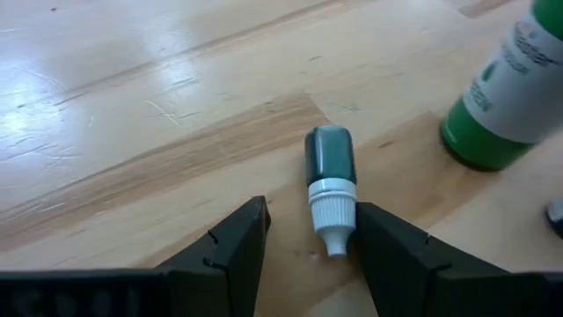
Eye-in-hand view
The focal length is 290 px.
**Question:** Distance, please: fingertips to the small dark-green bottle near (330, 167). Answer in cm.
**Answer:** 2.1 centimeters

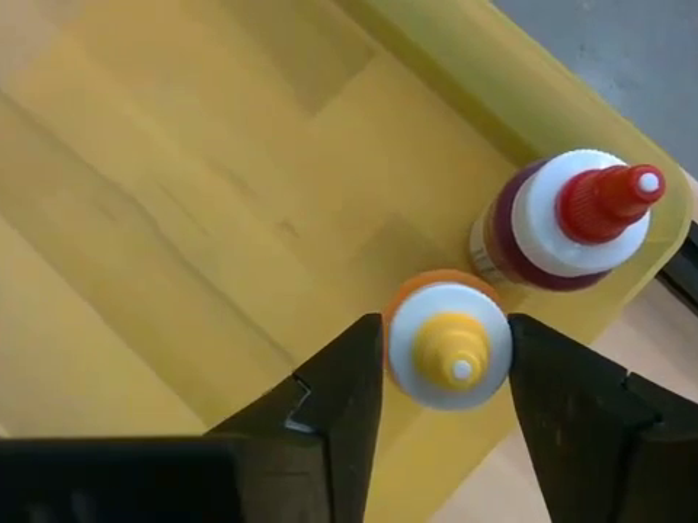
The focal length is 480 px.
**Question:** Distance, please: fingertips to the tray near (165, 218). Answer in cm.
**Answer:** 15.3 centimeters

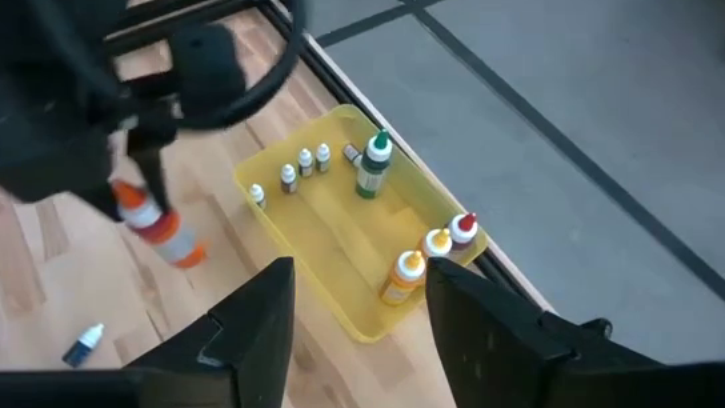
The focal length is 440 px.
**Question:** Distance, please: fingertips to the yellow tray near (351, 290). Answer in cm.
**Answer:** 41.4 centimeters

